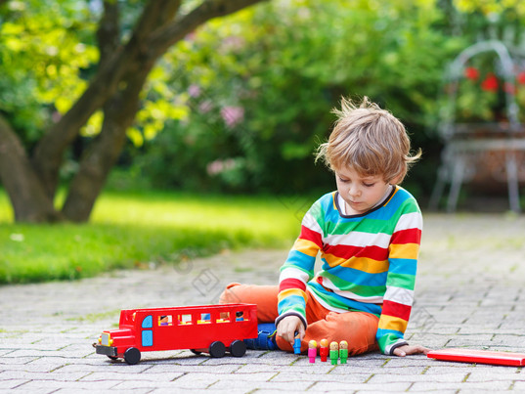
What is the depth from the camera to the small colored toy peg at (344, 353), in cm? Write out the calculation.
Opposite edges: (343, 340), (343, 364)
Real span across the line of sight ≈ 8.7 cm
Span in the image = 364 - 340 = 24 px
Focal length ≈ 840 px
Depth = focal length × real span / span in the image = 840 × 8.7 / 24 = 304.5 cm
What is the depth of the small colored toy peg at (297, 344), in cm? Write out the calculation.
Opposite edges: (297, 331), (297, 354)
Real span across the line of sight ≈ 9.0 cm
Span in the image = 354 - 331 = 23 px
Depth = focal length × real span / span in the image = 840 × 9.0 / 23 = 328.7 cm
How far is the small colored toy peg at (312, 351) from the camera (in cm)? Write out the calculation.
Opposite edges: (312, 339), (311, 363)
Real span across the line of sight ≈ 8.8 cm
Span in the image = √((312 - 311)² + (363 - 339)²) = 24 px
Depth = focal length × real span / span in the image = 840 × 8.8 / 24 = 308.0 cm
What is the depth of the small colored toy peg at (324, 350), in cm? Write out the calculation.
Opposite edges: (324, 339), (324, 361)
Real span across the line of sight ≈ 8.5 cm
Span in the image = 361 - 339 = 22 px
Depth = focal length × real span / span in the image = 840 × 8.5 / 22 = 324.5 cm
